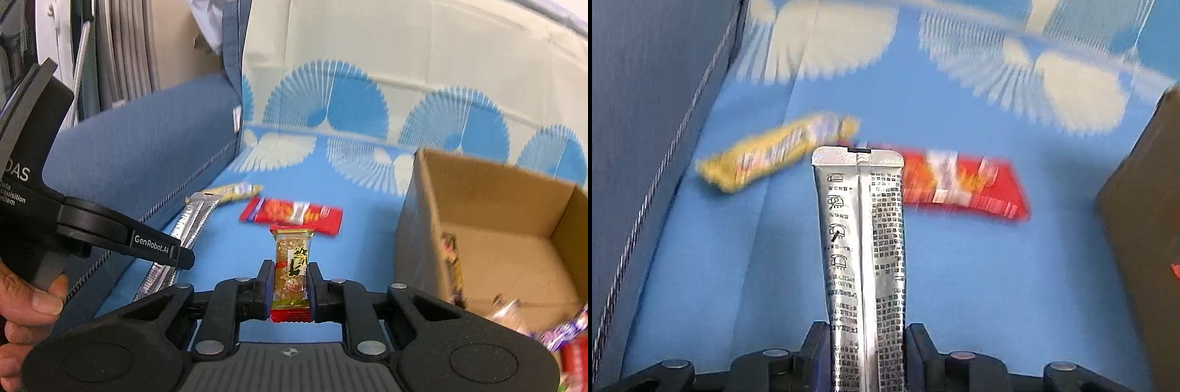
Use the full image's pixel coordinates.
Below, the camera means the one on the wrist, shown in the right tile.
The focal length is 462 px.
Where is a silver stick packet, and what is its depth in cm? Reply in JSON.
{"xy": [862, 256], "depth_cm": 16.5}
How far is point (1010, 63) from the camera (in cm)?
49.0
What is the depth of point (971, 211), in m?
0.33
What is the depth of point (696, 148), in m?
0.33
